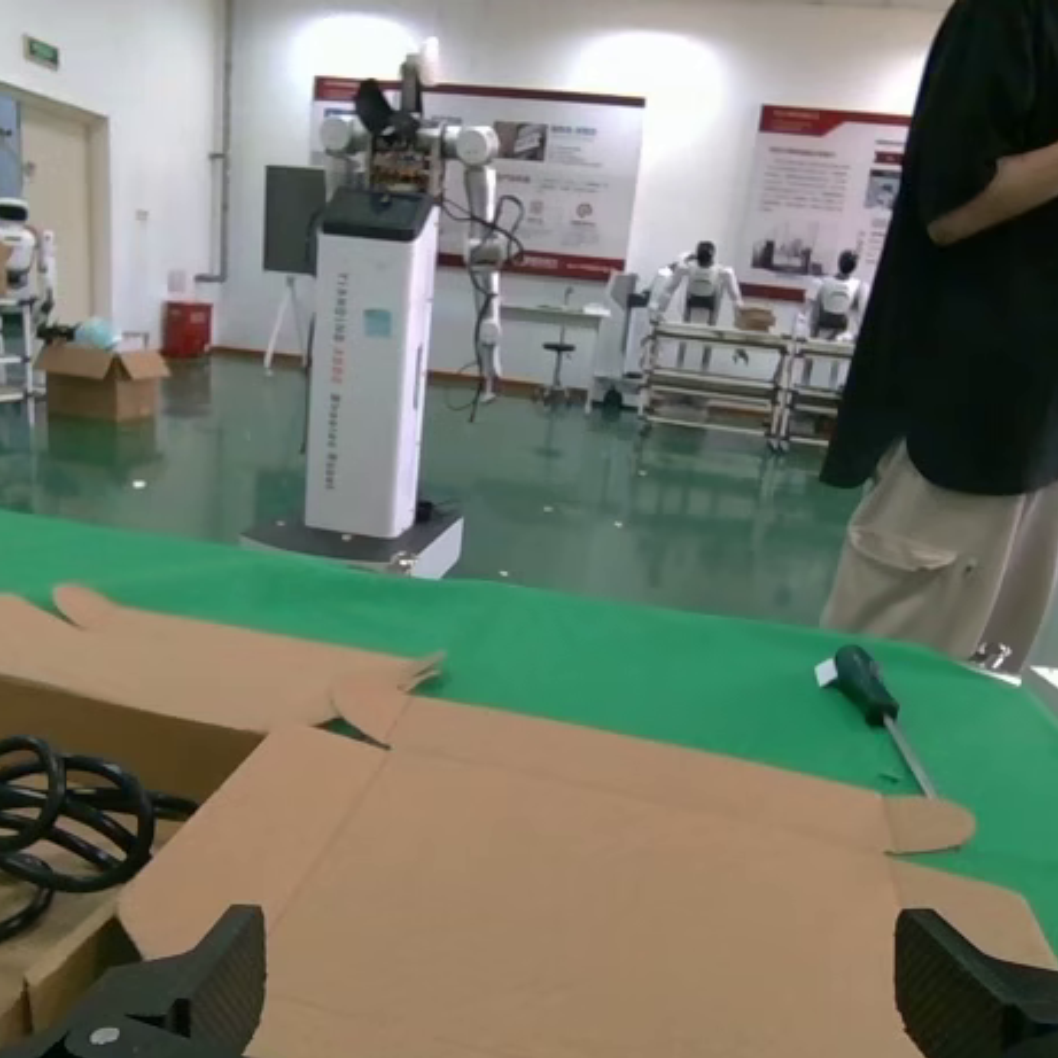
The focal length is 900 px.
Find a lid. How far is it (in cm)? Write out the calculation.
Location: (577, 898)
Endpoints: (120, 901), (1024, 901)
Apparent size = 1024 - 120 = 904 px
Real size ~ 34.7 cm
Depth = focal length * real size / apparent size = 900 * 34.7 / 904 = 34.5 cm
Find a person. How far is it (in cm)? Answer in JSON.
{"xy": [1013, 345], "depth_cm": 117.1}
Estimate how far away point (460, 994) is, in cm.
30.2
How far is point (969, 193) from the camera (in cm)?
112.9
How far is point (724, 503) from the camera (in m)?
4.39
